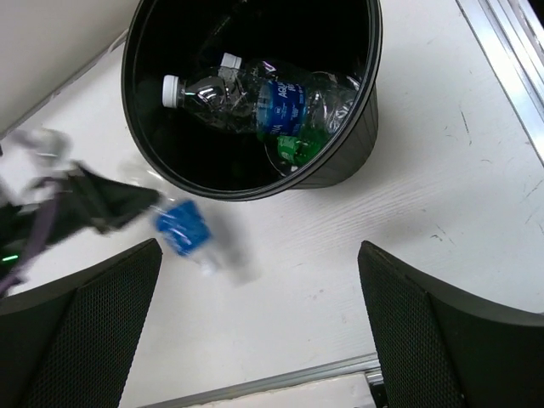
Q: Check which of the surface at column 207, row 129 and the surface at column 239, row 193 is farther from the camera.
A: The surface at column 207, row 129 is more distant.
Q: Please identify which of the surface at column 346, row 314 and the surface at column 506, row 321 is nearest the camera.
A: The surface at column 506, row 321 is nearer.
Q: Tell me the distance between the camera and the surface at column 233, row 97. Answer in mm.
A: Maybe 339 mm.
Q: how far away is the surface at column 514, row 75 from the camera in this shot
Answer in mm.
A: The depth is 420 mm.
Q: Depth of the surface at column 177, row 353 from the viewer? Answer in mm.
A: The camera is 621 mm from the surface at column 177, row 353.
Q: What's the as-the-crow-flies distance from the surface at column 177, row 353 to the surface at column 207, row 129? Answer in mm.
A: Around 438 mm.
